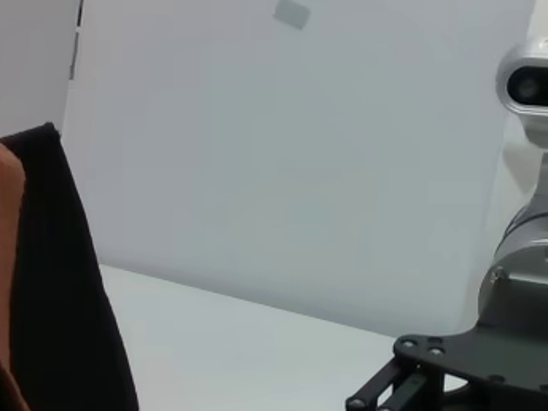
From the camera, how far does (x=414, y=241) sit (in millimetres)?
886

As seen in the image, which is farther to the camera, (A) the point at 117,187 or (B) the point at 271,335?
(A) the point at 117,187

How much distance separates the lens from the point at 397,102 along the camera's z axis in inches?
34.43

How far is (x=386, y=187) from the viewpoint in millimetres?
885

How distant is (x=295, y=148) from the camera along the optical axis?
0.892m

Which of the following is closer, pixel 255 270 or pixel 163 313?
pixel 163 313

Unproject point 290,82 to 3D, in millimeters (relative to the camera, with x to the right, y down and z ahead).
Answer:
(15, -112, 886)

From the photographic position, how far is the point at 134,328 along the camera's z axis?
0.716 metres

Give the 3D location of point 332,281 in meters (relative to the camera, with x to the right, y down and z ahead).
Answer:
(0.054, 0.071, 0.900)

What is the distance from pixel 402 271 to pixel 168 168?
0.782 ft

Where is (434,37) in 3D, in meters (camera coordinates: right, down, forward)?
(0.140, -0.147, 0.863)

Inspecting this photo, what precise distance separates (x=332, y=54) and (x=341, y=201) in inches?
5.22

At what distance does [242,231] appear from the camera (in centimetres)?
90.7

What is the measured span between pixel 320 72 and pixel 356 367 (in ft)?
0.943

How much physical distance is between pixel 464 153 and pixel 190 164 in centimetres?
25.1

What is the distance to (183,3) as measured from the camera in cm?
89.1

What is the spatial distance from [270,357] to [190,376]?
9.5 cm

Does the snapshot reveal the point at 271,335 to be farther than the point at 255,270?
No

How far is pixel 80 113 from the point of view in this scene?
0.911 m

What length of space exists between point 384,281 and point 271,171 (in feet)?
0.479

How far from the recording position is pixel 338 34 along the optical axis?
87.5 cm
